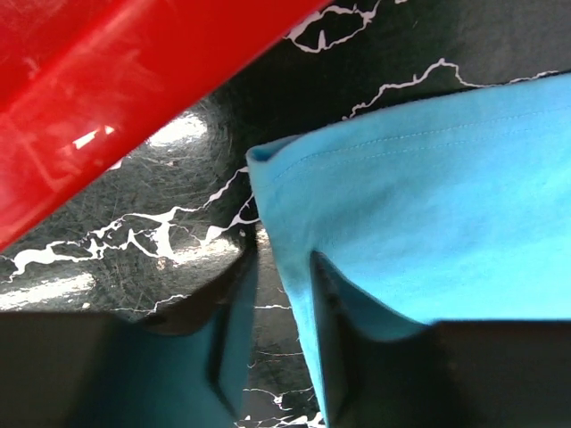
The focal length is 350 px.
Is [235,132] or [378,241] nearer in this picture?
[235,132]

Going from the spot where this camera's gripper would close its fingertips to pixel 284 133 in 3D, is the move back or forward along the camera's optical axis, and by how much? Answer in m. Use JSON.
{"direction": "back", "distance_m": 0.024}

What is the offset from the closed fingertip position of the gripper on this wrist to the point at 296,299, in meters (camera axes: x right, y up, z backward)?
(0.006, -0.019, -0.012)

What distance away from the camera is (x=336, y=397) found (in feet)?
0.306

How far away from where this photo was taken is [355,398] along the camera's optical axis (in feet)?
0.230

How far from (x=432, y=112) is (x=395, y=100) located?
0.014m

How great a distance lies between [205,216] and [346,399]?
3.47 inches

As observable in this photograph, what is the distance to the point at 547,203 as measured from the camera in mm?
145

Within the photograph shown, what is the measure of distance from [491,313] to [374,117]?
0.409ft

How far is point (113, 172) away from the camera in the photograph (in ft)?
0.423

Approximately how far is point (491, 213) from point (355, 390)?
0.111m

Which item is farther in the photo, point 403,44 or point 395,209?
point 395,209

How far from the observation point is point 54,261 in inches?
5.80

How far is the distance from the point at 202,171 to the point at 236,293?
0.049 metres

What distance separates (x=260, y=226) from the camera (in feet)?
0.474

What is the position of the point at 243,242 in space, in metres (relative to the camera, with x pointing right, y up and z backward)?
(-0.019, -0.011, -0.148)

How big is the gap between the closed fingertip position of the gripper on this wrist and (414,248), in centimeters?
5.8

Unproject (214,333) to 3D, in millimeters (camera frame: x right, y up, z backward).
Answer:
(-17, -27, -81)

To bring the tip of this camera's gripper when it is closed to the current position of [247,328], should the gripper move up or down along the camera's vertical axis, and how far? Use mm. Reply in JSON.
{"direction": "down", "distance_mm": 26}

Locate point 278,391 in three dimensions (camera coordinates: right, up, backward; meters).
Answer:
(-0.005, -0.101, -0.201)

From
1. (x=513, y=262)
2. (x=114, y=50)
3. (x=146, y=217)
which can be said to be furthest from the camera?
(x=513, y=262)

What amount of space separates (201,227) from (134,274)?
40 mm

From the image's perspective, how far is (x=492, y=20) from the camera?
11.1cm

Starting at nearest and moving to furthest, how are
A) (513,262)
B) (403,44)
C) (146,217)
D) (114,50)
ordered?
(114,50), (403,44), (146,217), (513,262)

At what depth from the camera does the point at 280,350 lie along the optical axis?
0.183m

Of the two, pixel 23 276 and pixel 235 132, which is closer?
pixel 235 132

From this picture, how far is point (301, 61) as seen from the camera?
11.4cm
